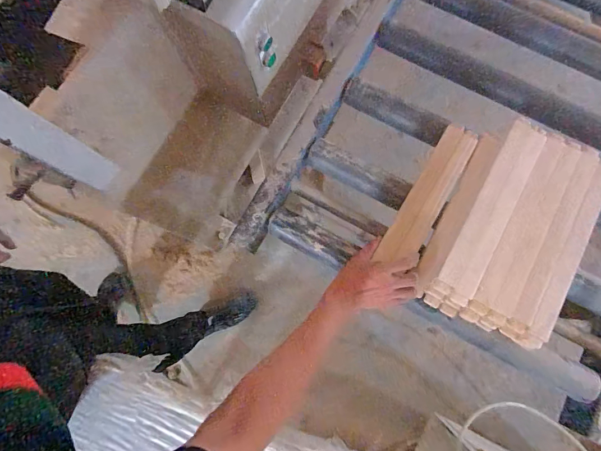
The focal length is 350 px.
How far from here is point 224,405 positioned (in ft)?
1.400

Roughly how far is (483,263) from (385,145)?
0.982 m

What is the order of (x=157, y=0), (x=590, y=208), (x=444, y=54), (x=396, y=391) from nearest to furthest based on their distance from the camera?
(x=157, y=0) → (x=590, y=208) → (x=444, y=54) → (x=396, y=391)

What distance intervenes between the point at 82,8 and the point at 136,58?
100 millimetres

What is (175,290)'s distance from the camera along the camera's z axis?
139.7cm

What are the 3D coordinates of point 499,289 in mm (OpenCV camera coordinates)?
(313, 100, 534)

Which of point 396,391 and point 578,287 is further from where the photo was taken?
point 396,391

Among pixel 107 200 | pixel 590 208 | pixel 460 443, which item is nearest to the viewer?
pixel 590 208

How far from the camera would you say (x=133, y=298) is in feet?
4.561

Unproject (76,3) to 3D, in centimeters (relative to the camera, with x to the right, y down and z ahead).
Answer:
(-36.0, -35.9, 59.0)

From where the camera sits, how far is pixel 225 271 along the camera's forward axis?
1.401 m

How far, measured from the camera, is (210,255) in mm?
1419

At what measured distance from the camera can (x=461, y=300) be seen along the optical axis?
0.525m

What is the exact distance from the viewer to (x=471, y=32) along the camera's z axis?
2.441ft

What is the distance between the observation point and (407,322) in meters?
1.396

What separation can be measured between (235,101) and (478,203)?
0.557 meters

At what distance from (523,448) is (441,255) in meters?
1.132

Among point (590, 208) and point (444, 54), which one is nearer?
point (590, 208)

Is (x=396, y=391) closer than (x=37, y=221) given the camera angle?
Yes

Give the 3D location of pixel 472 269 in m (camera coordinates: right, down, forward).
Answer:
(0.268, 0.068, 0.533)

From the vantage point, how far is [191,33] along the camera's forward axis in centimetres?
64.2

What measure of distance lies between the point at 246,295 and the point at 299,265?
232 millimetres

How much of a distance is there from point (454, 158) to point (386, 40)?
285 millimetres
